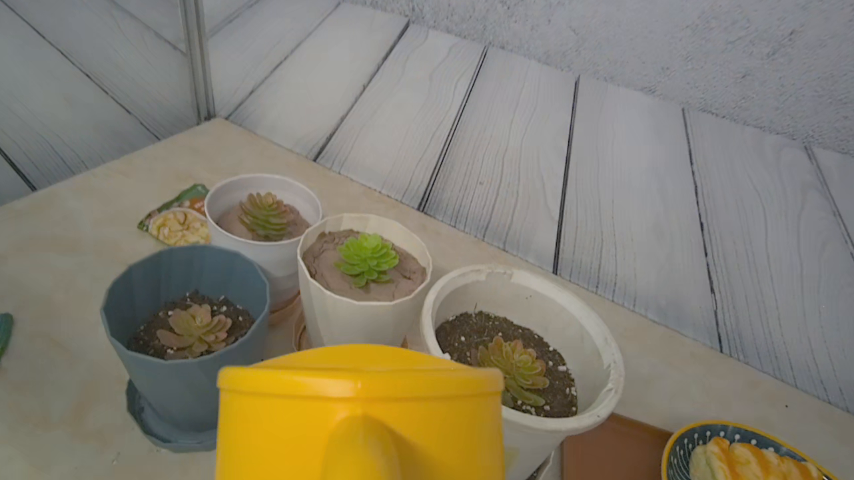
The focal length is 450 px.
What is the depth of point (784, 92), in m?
0.46
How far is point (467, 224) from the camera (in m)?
0.73
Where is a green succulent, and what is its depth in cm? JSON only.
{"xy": [368, 253], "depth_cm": 44.1}
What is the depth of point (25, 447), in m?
0.41
